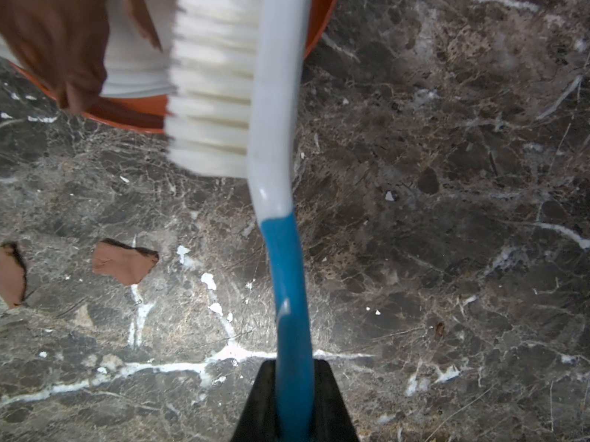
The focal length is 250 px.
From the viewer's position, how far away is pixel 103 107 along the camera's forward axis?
5.93 inches

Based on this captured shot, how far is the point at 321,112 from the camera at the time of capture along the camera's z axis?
17.1 centimetres

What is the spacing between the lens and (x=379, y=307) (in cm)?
18.1

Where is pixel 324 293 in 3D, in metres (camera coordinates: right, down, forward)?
(0.021, 0.048, 0.177)

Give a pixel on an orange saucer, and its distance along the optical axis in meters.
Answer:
(122,113), 0.153 meters

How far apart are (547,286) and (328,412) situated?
221 millimetres

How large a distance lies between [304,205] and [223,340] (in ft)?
0.34

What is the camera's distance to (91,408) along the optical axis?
168 millimetres

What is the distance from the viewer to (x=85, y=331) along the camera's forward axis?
0.17 meters

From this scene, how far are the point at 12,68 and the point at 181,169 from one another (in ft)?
0.38

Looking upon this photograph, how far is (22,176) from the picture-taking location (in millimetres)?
157

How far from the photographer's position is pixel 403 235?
0.591ft

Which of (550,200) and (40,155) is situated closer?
(40,155)

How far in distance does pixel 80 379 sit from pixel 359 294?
0.657 feet

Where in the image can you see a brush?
[274,191]

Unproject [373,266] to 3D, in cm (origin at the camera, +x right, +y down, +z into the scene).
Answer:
(5.6, 3.1, 17.9)

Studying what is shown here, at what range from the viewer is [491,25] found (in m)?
0.18
